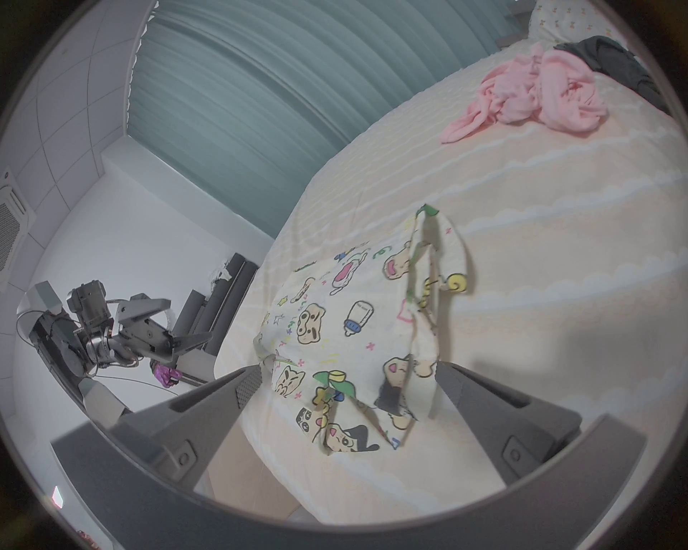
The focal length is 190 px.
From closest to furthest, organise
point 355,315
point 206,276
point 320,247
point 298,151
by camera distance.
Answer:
point 355,315
point 320,247
point 298,151
point 206,276

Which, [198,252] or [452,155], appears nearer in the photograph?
[452,155]

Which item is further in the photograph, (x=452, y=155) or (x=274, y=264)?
(x=274, y=264)

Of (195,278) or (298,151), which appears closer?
(298,151)

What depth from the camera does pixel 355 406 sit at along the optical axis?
13.7 centimetres

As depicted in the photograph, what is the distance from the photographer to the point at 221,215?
6.436 feet

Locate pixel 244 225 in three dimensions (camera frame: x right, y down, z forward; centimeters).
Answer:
(-126.4, -63.6, 215.0)

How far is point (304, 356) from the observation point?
7.26 inches

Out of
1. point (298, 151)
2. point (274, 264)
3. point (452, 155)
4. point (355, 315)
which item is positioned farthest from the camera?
point (298, 151)

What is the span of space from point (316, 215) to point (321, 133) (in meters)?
1.083

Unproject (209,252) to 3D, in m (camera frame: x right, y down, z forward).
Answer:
(-1.581, -0.267, 1.883)

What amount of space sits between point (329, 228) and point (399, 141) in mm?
335

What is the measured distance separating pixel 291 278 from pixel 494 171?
13.51 inches

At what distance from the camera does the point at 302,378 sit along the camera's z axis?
0.168m

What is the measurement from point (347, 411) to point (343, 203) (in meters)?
0.455

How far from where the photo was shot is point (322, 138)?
49.07 inches

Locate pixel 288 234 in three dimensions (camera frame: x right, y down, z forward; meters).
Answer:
(-0.240, -0.178, 0.780)

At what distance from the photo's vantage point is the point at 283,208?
1.928 metres

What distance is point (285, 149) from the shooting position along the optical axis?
1361 millimetres

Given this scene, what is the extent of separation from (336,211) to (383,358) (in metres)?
0.421

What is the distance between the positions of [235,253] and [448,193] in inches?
91.77

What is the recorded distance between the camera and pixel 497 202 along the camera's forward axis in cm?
15.0

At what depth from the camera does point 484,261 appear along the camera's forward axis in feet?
0.446
